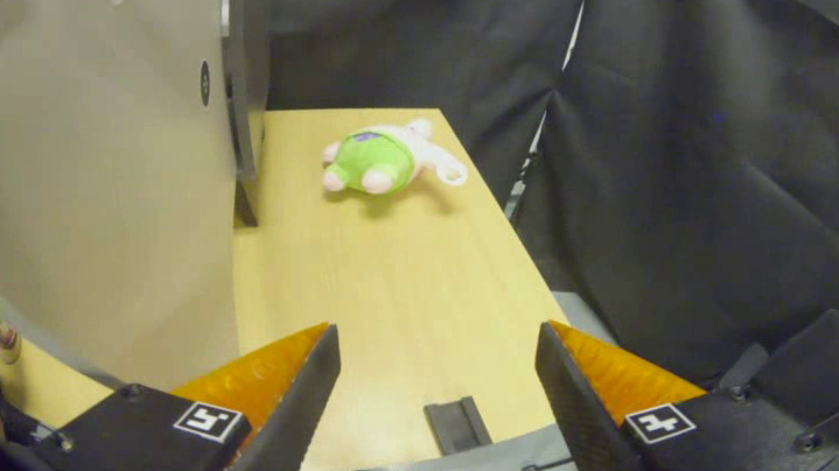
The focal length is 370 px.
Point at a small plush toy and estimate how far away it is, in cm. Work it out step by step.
Location: (383, 154)
Edge pixels: (327, 166), (446, 151)
Size in the image = √((446 − 327)² + (166 − 151)²) = 120 px
Actual size ≈ 19.5 cm
Distance from the camera = focal length × actual size / size in the image = 370 × 19.5 / 120 = 60.1 cm
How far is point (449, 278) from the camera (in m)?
0.518
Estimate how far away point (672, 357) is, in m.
0.759
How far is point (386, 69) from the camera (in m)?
0.878
